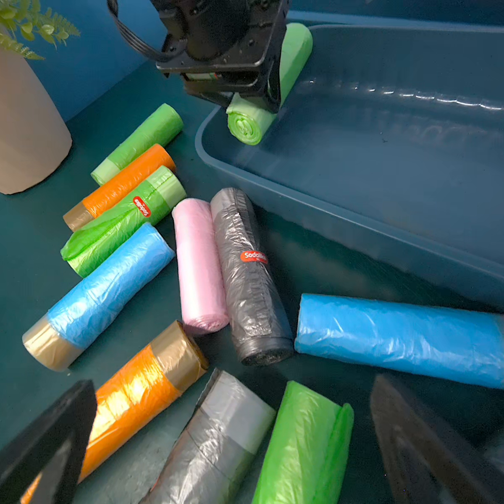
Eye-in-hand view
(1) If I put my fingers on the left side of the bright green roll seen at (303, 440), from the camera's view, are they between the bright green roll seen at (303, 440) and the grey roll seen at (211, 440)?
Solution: Yes
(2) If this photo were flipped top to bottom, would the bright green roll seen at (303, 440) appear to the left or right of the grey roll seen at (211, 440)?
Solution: Right
